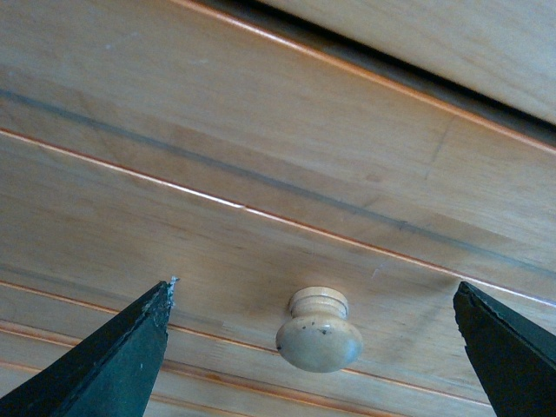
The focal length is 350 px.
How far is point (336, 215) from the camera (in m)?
0.089
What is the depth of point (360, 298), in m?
0.110
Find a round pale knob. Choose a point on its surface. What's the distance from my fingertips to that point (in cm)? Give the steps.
Where the fingertips would meet: at (305, 290), depth ~ 10.0 cm
Round pale knob: at (317, 340), depth ~ 9.6 cm
Forward = object depth - fingertip depth = 9.6 - 10.0 = -0.4 cm
Right of the fingertips ~ 0.3 cm
Down from the fingertips ~ 1.3 cm
Distance = sqrt(forward**2 + right**2 + down**2) = sqrt((-0.4)**2 + 0.3**2 + 1.3**2) = 1.4 cm
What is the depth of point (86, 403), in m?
0.062
